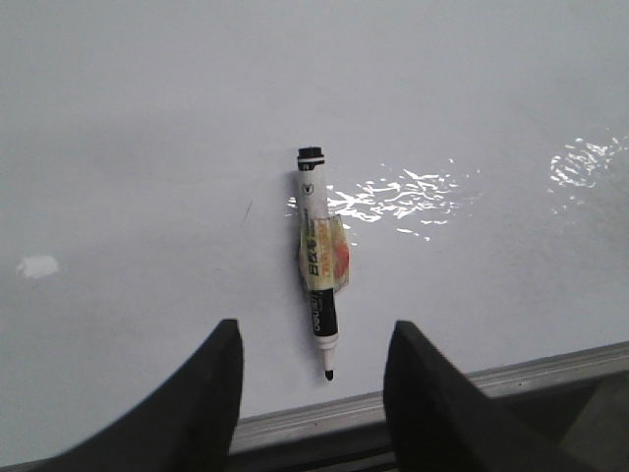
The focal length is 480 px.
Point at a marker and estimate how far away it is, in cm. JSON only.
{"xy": [311, 162], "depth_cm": 25.2}
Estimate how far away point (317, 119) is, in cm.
28.2
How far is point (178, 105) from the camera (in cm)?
27.2
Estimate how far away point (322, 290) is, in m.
0.267
